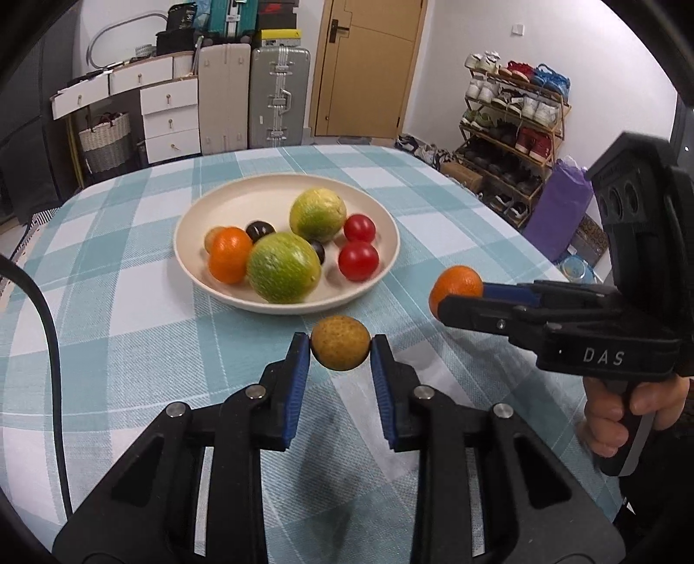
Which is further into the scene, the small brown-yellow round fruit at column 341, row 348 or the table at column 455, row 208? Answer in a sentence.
Of the pair the small brown-yellow round fruit at column 341, row 348 and the table at column 455, row 208, the one farther out is the table.
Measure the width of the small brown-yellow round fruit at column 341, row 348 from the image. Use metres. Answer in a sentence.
To fit around the small brown-yellow round fruit at column 341, row 348, the fingers should spread 0.027 m.
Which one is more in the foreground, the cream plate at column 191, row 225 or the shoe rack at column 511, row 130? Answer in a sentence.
Looking at the cream plate at column 191, row 225 and the shoe rack at column 511, row 130, what sits nearer the lens is the cream plate.
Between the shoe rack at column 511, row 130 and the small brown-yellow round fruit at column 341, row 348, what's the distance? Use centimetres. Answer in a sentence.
Measured in 3D, the distance from the shoe rack at column 511, row 130 to the small brown-yellow round fruit at column 341, row 348 is 176.7 cm.
